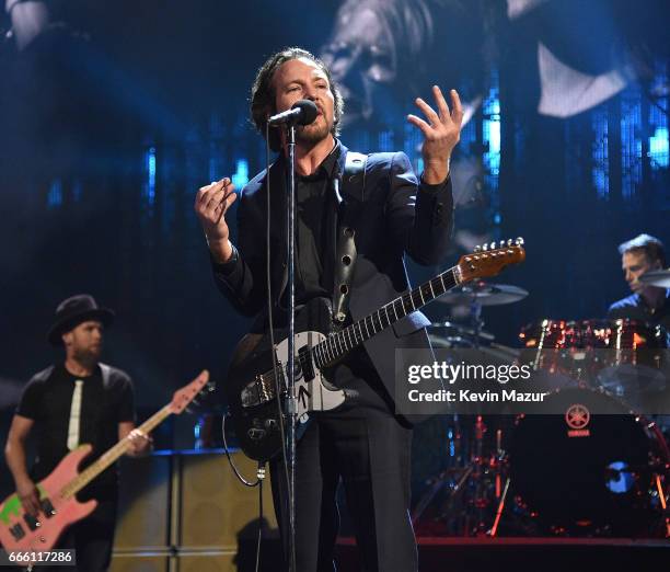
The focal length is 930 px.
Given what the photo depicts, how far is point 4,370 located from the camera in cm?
752

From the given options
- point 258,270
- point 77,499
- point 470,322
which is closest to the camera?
point 258,270

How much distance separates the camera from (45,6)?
25.2 feet

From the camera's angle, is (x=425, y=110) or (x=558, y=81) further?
(x=558, y=81)

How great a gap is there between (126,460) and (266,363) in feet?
10.3

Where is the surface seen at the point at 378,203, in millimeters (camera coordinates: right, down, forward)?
(132, -253, 2848)

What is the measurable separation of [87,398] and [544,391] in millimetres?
2924

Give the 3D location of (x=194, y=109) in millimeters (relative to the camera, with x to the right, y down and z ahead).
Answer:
(-1167, -1467, 7711)

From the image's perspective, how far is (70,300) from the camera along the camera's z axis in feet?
22.3

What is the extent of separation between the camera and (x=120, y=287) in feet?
25.3

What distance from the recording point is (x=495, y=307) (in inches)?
290

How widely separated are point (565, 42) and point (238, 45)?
264cm

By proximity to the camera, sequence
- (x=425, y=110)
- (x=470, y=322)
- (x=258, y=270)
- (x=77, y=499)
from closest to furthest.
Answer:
(x=425, y=110), (x=258, y=270), (x=77, y=499), (x=470, y=322)

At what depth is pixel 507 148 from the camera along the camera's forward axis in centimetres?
736

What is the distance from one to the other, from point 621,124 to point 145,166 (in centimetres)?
384

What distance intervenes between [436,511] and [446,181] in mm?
4268

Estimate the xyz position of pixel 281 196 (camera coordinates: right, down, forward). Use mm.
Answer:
(-170, -286, 2977)

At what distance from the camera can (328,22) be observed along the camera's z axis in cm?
752

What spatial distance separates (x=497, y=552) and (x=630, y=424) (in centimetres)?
156

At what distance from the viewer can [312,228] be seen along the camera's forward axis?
9.51 feet

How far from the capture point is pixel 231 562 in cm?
478

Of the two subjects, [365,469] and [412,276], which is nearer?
[365,469]

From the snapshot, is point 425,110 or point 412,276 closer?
point 425,110
